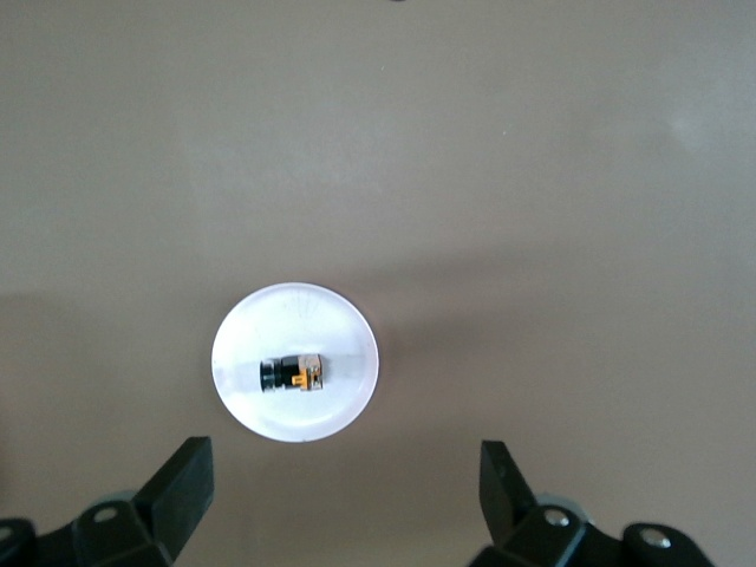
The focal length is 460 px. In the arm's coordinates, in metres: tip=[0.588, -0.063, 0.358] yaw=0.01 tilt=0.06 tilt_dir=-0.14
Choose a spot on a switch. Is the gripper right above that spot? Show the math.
Switch: pixel (294, 375)
Going straight down, the gripper lands at: (348, 301)
Gap right in the picture ≈ -0.061 m
Gap up in the picture ≈ -0.077 m
Picture right, in the arm's axes = (cos(yaw), sin(yaw)) = (cos(0.01), sin(0.01)) = (1.000, 0.010)
Picture up, in the arm's axes = (-sin(yaw), cos(yaw)) = (-0.010, 1.000)
Move = gap right × picture right + gap up × picture up = -0.061 × (1.000, 0.010) + (-0.077) × (-0.010, 1.000) = (-0.060, -0.078) m
Target = tip + move = (0.588, -0.063) + (-0.060, -0.078) = (0.528, -0.141) m
Length of the move = √((-0.060)² + (-0.078)²) = 0.098 m
Lined up (within 0.02 m)? 0.098 ≥ 0.02, so no
